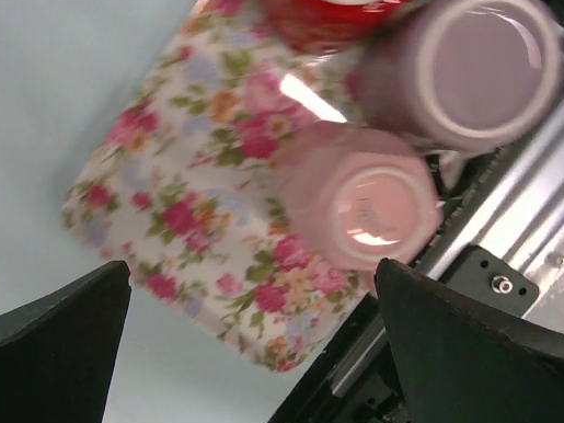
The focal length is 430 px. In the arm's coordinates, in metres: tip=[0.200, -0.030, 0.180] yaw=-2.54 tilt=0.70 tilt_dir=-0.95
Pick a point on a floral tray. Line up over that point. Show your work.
Floral tray: at (174, 198)
Spot straight below the gripper: (259, 203)
Gap right in the image ≈ -0.061 m
Gap up in the image ≈ 0.003 m
Image right, in the arm's axes = (cos(yaw), sin(yaw)) = (cos(-2.54), sin(-2.54)) = (-0.824, -0.566)
Image up, in the arm's axes = (-sin(yaw), cos(yaw)) = (0.566, -0.824)
Move = gap right * image right + gap up * image up = -0.061 * (-0.824, -0.566) + 0.003 * (0.566, -0.824) = (0.052, 0.032) m
Target = tip + move = (0.200, -0.030) + (0.052, 0.032) = (0.252, 0.002) m
Distance to move = sqrt(0.052^2 + 0.032^2) = 0.061 m
Lined up already (within 0.02 m)? 0.061 >= 0.02, so no
